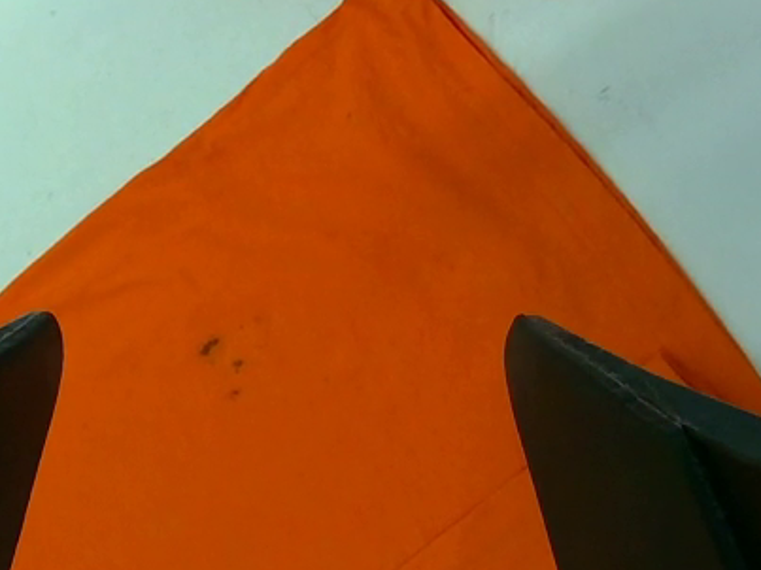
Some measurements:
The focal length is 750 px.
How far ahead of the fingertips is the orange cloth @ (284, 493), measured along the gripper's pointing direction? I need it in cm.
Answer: about 5.0 cm
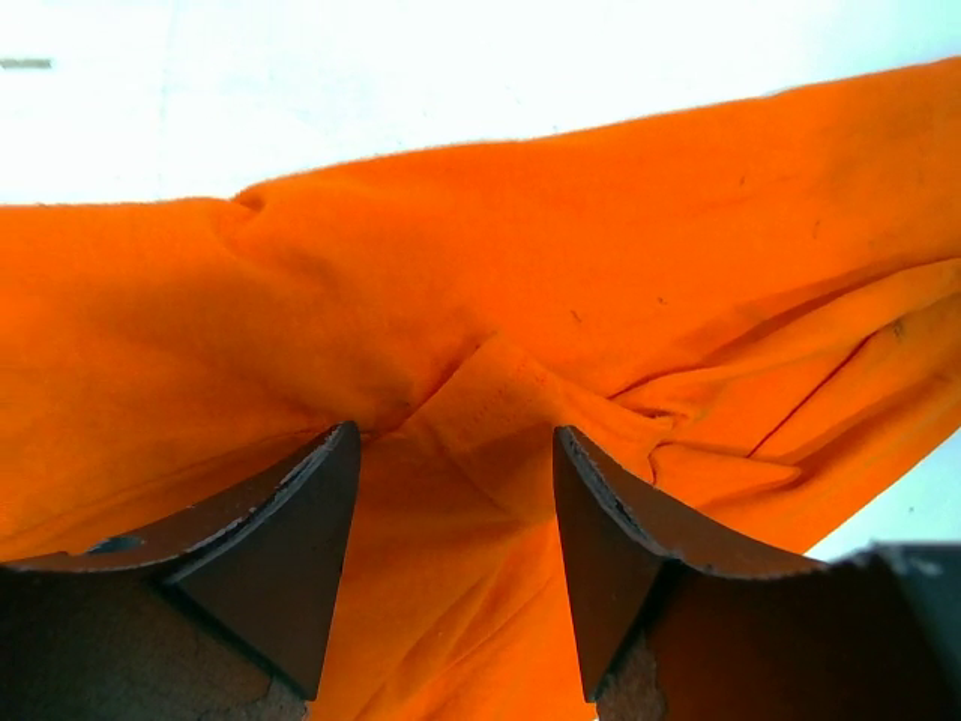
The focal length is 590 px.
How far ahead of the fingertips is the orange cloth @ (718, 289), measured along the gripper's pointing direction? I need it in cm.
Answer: about 9.3 cm
